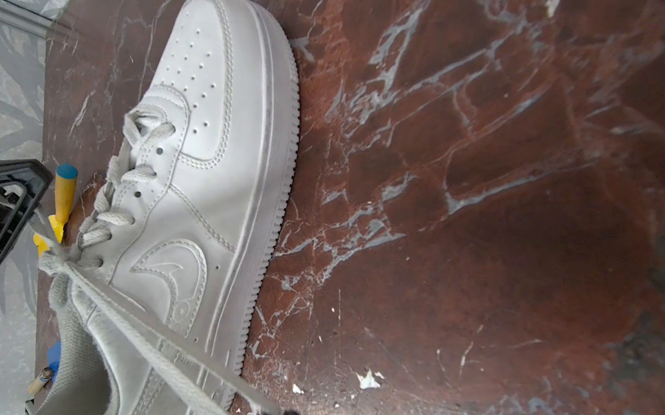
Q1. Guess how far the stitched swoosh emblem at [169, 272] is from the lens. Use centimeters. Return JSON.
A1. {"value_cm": 16.4}

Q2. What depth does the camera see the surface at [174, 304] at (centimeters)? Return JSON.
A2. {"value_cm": 16.4}

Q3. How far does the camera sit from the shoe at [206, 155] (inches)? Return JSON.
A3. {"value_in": 7.0}

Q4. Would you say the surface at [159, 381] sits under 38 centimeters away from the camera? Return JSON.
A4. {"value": true}

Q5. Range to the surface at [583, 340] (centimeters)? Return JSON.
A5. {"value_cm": 12.9}

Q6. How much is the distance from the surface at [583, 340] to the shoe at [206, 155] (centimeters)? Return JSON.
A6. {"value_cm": 17.9}

